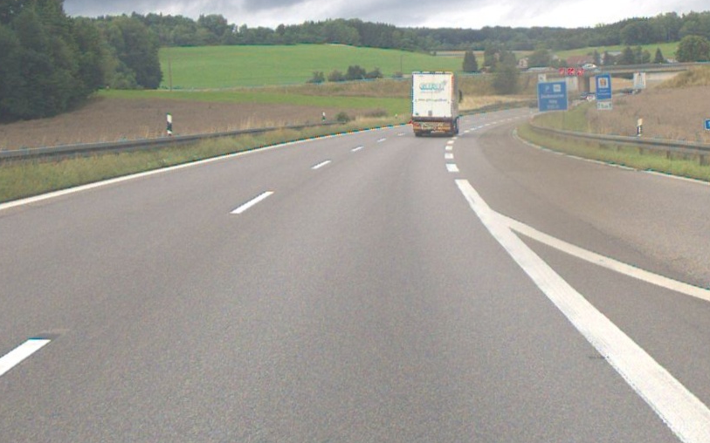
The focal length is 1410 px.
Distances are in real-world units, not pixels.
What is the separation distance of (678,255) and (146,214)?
345 inches

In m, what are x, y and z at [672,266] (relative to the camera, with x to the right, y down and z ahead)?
(3.28, 0.44, 14.55)

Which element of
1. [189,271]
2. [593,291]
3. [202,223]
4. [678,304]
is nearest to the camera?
[678,304]

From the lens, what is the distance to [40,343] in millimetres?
9470

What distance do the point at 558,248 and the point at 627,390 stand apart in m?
8.62

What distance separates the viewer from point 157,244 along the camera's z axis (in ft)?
53.6

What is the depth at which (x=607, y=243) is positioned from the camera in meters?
17.0

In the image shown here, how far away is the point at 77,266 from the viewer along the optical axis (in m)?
14.1

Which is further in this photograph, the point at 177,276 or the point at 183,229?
the point at 183,229

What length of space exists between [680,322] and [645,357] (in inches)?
64.5

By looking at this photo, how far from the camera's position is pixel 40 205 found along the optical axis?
2323 cm

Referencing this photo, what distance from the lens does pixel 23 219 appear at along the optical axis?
65.9 ft

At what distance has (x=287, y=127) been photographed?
7099cm

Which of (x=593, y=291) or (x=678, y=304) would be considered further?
(x=593, y=291)

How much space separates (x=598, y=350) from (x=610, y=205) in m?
15.3

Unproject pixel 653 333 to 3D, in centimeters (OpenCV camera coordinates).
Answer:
(214, 76, 1013)

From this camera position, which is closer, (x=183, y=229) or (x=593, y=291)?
(x=593, y=291)

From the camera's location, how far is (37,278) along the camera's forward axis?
13.1m

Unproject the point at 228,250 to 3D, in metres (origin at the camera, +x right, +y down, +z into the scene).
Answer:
(-1.41, 0.31, 15.82)

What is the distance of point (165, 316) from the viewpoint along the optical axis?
34.7 ft

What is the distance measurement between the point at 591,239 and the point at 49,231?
6.82 metres

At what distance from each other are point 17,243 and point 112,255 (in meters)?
1.74

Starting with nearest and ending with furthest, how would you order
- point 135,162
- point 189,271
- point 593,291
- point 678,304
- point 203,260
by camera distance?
point 678,304, point 593,291, point 189,271, point 203,260, point 135,162
